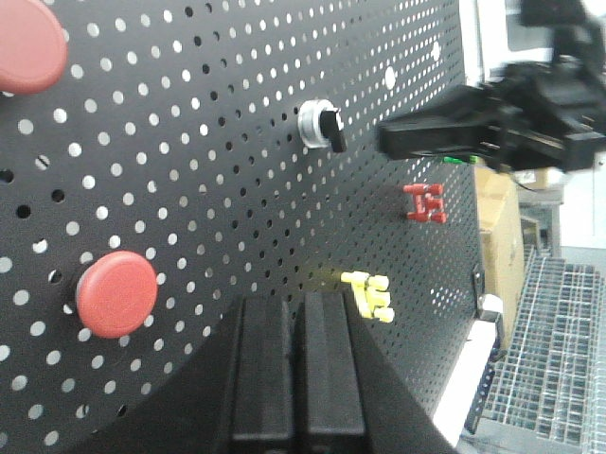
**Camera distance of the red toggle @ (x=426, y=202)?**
52.6 centimetres

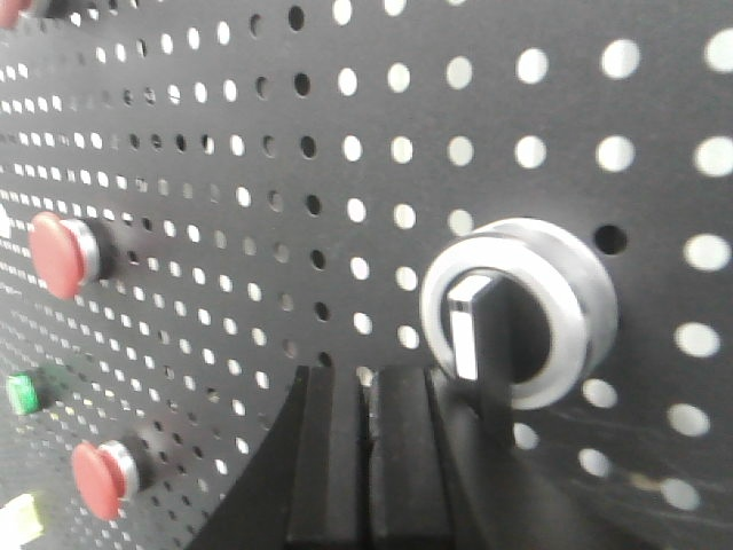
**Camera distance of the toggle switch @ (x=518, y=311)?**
11.3 centimetres

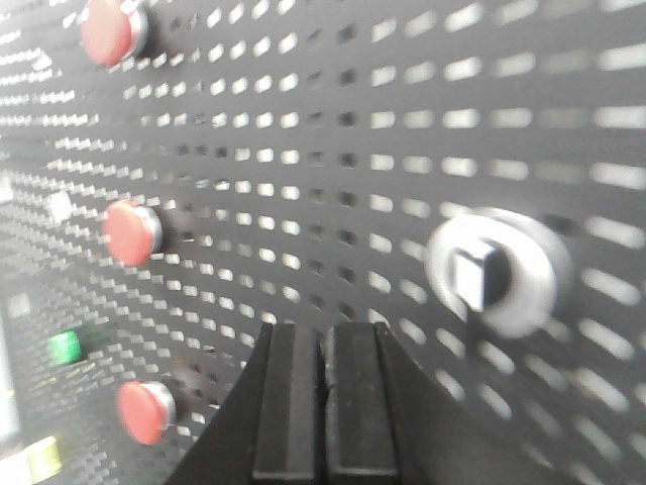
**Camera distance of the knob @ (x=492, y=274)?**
14.7 centimetres

